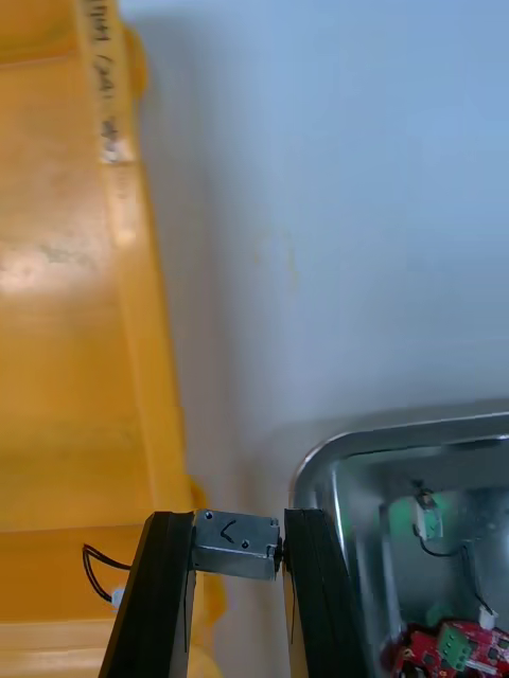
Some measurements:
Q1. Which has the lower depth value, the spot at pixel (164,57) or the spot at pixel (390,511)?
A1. The spot at pixel (164,57).

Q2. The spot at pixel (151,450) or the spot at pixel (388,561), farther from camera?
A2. The spot at pixel (388,561).

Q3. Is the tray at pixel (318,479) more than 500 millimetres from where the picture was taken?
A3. Nope.

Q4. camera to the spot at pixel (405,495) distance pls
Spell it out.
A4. Two hundred forty-five millimetres.

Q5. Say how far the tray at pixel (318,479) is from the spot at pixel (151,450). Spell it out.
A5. Ninety-one millimetres.

